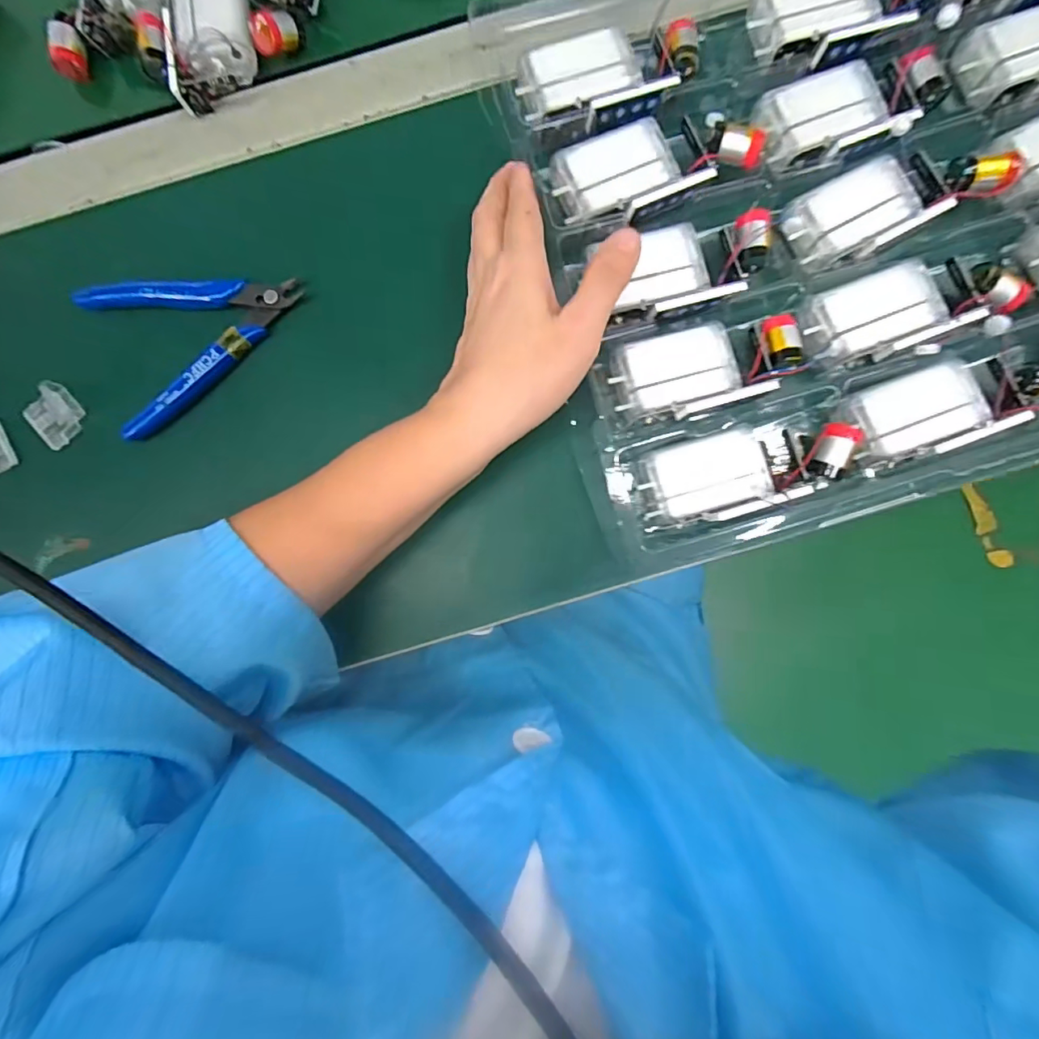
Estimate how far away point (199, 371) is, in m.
0.276
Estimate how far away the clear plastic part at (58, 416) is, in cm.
28.6
